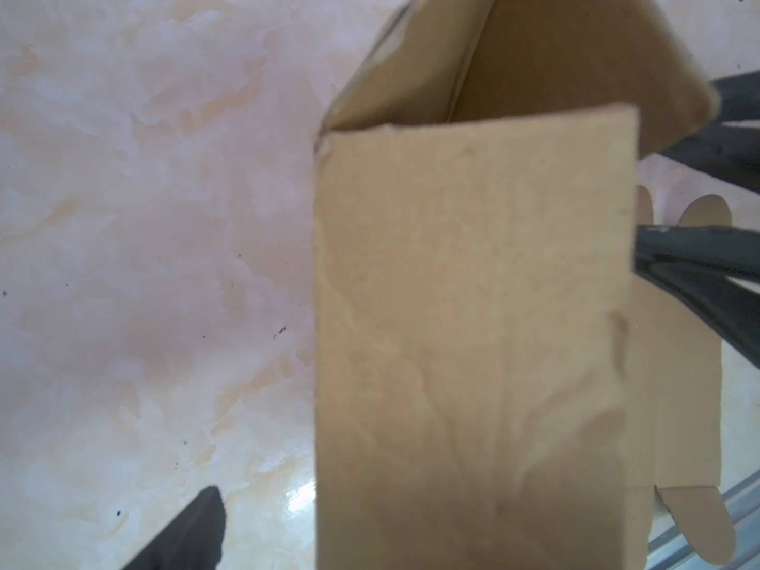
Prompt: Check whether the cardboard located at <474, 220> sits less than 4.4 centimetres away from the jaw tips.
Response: no

